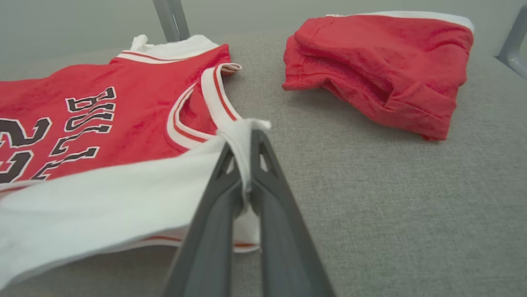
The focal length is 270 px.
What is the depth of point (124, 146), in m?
0.241
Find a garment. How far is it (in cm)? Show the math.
Position in the image: (338, 60)
Opposite edges: (298, 29), (462, 84)
Span in pixels = √((462 − 298)² + (84 − 29)²) = 173 px
True span ≈ 14.0 cm
Depth = focal length × true span ÷ span in pixels = 270 × 14.0 ÷ 173 = 21.8 cm
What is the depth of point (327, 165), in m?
0.206
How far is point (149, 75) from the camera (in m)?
0.326
